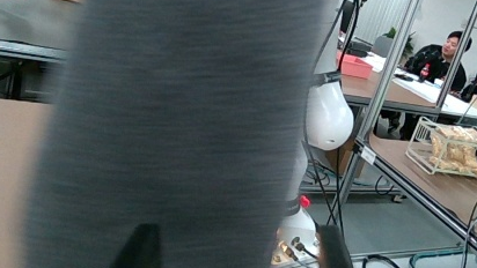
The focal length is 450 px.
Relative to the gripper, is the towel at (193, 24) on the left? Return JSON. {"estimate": true}
